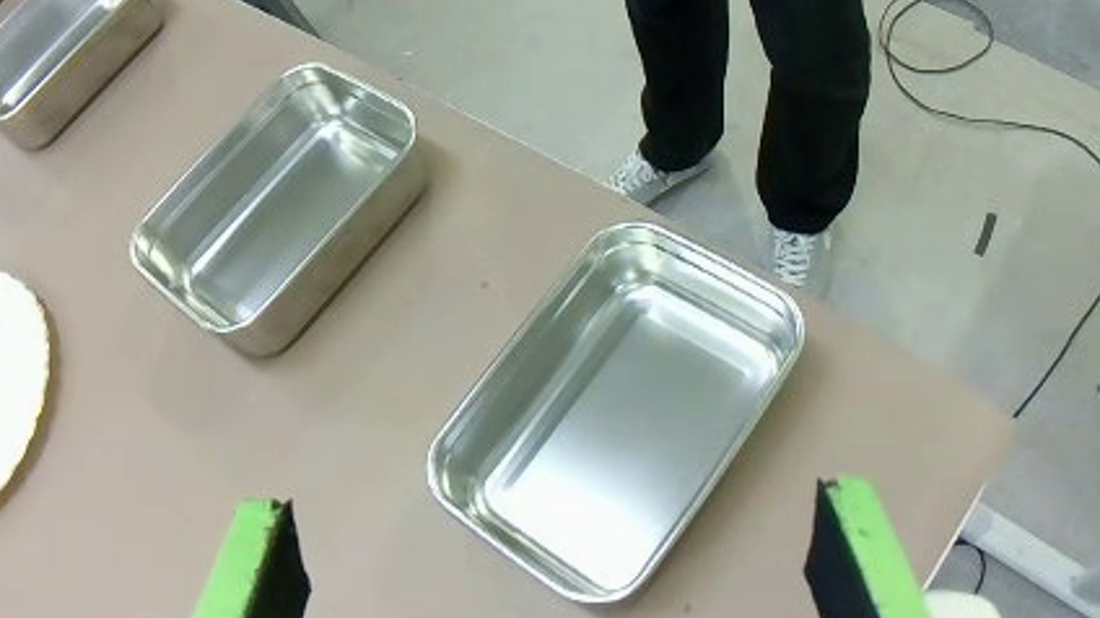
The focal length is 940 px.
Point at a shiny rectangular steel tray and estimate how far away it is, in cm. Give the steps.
Position in the image: (600, 429)
Edges: (509, 553), (724, 260)
Apparent size = √((724 - 509)² + (553 - 260)²) = 363 px
Real size ≈ 19.1 cm
Depth = focal length · real size / apparent size = 940 · 19.1 / 363 = 49.5 cm
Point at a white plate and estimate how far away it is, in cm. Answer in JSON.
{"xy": [1, 419], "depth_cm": 58.3}
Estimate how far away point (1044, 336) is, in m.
1.344
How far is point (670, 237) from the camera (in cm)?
49.5
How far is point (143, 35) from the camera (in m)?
0.756
